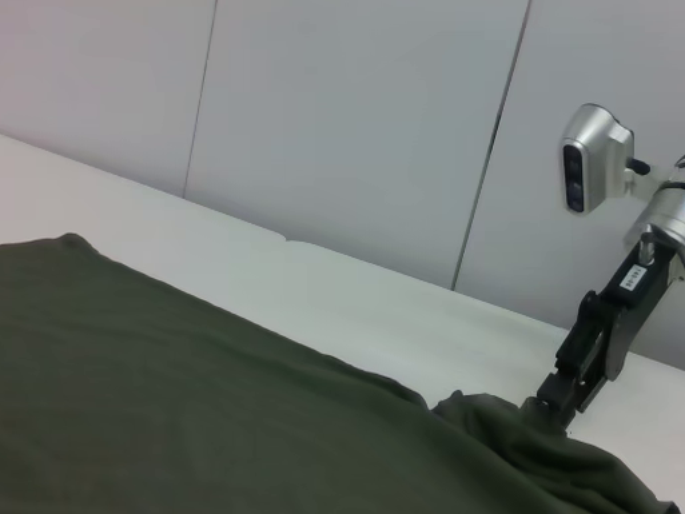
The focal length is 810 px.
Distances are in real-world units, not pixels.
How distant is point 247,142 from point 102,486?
2.072 feet

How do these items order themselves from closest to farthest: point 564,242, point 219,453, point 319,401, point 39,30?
point 219,453
point 319,401
point 564,242
point 39,30

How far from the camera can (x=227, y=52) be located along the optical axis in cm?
97.1

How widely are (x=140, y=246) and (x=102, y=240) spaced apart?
0.119 feet

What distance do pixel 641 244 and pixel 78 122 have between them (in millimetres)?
765

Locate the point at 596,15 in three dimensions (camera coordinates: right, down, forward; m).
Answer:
(0.255, -0.244, 0.821)

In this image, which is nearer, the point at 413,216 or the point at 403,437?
the point at 403,437

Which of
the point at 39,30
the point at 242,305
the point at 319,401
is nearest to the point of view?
the point at 319,401

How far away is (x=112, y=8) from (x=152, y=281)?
47.9cm

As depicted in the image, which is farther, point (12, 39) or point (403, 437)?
point (12, 39)

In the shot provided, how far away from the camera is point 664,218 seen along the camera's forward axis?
56.8 cm

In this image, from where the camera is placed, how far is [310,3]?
0.92 meters

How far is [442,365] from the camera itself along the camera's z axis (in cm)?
67.2

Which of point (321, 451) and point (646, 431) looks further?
point (646, 431)

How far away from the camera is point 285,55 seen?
94.6cm

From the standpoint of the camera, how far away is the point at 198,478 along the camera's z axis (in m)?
0.43

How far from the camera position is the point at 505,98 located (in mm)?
866

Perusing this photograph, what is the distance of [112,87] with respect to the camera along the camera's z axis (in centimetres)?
103.6

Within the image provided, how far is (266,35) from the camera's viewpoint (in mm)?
950

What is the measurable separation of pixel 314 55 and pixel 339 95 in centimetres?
5.5

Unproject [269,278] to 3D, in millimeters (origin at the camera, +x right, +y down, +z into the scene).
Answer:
(-71, 21, 789)

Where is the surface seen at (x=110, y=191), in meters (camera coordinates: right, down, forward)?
(-0.276, -0.078, 0.972)

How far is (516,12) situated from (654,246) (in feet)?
1.25
